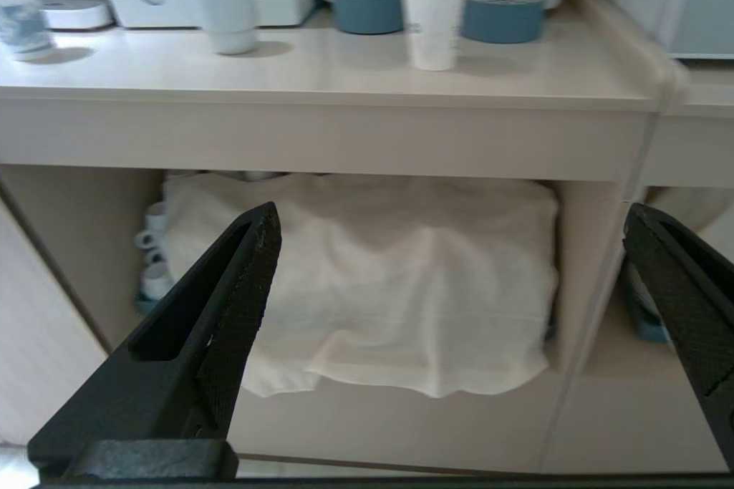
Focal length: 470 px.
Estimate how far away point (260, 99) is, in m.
0.515
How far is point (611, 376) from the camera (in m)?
0.785
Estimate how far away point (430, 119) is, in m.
0.513
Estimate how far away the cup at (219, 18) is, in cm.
56.9
